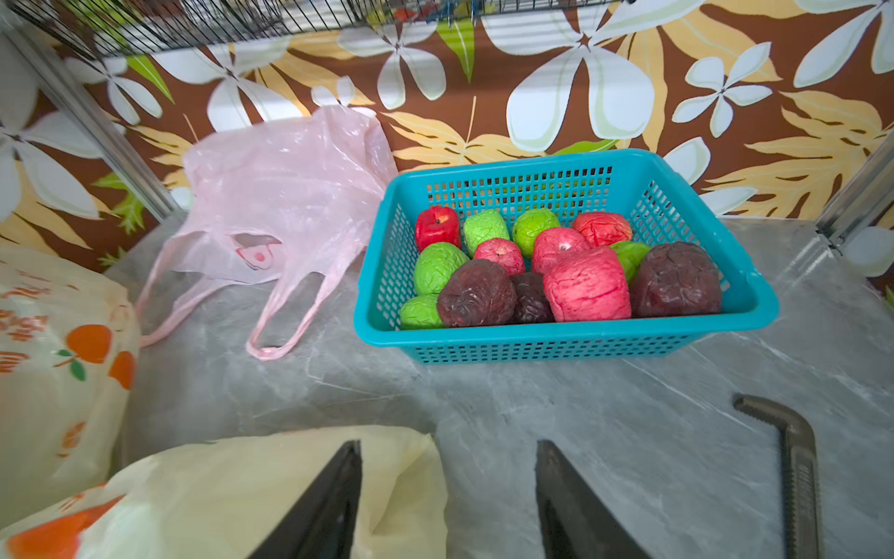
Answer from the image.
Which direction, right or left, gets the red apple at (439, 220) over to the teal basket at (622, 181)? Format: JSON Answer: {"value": "right"}
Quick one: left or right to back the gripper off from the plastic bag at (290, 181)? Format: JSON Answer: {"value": "right"}
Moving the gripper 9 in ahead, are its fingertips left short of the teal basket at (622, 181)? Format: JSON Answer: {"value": true}
